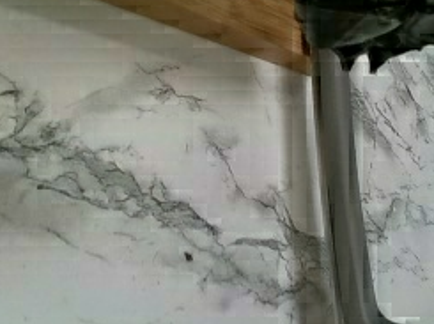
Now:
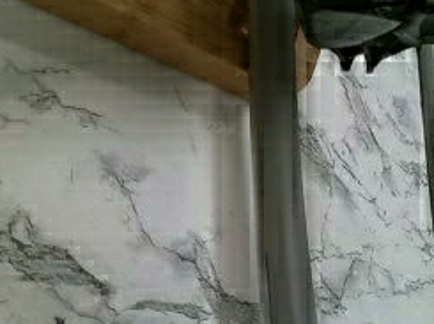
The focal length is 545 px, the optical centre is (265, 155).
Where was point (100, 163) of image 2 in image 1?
[205, 137]
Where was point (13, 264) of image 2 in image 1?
[155, 216]
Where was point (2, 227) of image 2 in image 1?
[146, 190]
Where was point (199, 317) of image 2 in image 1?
[279, 249]
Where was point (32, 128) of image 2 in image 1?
[158, 115]
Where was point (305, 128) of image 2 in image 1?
[353, 92]
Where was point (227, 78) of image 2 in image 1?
[294, 60]
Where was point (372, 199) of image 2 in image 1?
[409, 147]
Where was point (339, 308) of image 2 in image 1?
[382, 238]
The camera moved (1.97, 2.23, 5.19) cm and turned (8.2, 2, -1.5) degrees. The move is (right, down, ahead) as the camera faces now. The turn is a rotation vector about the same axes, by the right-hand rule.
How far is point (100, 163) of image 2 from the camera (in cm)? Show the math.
In image 1: (205, 137)
Lens distortion: small
Without the rotation = (205, 137) rotated by (-8.2, -2, 1.5) degrees = (185, 214)
Parallax in x = 185 − 100 = 85 px
Pixels from centre = 185 − 265 = -80 px
Depth = (focal length × move right − pixels from centre × move ahead) / parallax = (545 × 1.97 − (-80) × 5.19) / 85 = (1073.65 − (-415.2)) / 85 = 1488.85 / 85 = 17.5 cm
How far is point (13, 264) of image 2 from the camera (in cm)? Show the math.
In image 1: (155, 216)
Lens distortion: small
Without the rotation = (155, 216) rotated by (-8.2, -2, 1.5) degrees = (129, 294)
Parallax in x = 129 − 13 = 116 px
Pixels from centre = 129 − 265 = -136 px
Depth = (focal length × move right − pixels from centre × move ahead) / parallax = (545 × 1.97 − (-136) × 5.19) / 116 = (1073.65 − (-705.84)) / 116 = 1779.49 / 116 = 15.3 cm
